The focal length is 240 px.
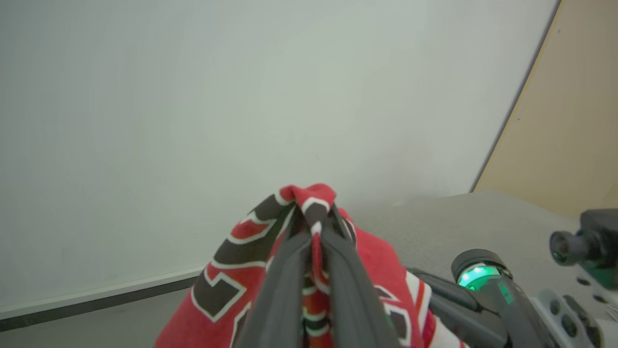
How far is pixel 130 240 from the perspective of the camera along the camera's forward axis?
1.877 ft

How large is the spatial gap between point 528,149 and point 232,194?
1336 millimetres

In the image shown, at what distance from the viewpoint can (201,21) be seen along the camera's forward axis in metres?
0.470

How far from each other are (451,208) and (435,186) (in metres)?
0.576

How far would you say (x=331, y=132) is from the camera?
0.770 meters

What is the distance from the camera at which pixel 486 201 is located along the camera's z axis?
2.988 feet

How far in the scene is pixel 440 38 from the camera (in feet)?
2.770

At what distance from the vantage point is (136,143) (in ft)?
1.637

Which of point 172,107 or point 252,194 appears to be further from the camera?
point 252,194

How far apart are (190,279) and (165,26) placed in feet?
2.146

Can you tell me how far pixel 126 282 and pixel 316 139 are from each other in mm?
670

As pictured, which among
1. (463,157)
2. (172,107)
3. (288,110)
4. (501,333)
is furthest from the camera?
(463,157)

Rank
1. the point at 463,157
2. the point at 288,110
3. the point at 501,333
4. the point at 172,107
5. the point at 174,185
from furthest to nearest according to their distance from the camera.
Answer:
the point at 463,157, the point at 288,110, the point at 174,185, the point at 172,107, the point at 501,333

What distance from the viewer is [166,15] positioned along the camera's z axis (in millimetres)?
437

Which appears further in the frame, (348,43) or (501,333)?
(348,43)

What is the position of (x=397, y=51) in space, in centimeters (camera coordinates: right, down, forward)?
(29.2, -44.2, 77.0)

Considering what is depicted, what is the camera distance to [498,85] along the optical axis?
1.223 meters

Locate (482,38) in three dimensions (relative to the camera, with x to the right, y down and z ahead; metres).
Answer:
(0.750, -0.635, 0.977)

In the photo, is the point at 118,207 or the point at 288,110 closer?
the point at 118,207

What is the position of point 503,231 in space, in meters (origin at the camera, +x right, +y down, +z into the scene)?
(0.581, 0.141, 0.684)

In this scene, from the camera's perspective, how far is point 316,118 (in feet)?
2.346

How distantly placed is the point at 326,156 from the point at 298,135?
0.457ft

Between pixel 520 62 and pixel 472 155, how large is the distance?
0.537m
